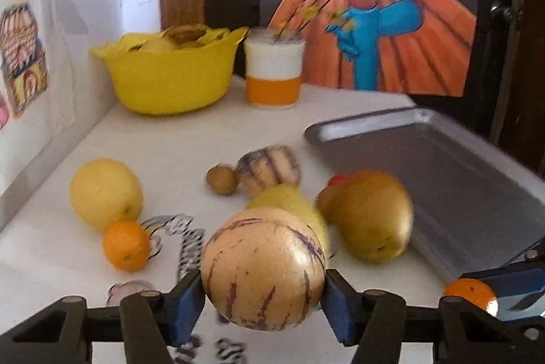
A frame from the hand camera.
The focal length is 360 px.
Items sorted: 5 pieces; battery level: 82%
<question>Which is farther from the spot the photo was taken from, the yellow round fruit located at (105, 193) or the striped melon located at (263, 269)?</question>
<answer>The yellow round fruit.</answer>
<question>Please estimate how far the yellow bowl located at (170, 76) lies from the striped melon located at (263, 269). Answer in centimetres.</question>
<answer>34.1 cm.</answer>
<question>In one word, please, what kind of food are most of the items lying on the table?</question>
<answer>Fruit</answer>
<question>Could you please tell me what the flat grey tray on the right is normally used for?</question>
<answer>It is normally used for baking or carrying food.</answer>
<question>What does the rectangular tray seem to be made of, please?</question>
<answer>Grey metal</answer>
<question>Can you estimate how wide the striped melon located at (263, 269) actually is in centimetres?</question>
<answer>4.7 cm.</answer>
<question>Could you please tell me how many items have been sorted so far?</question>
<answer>5 pieces</answer>
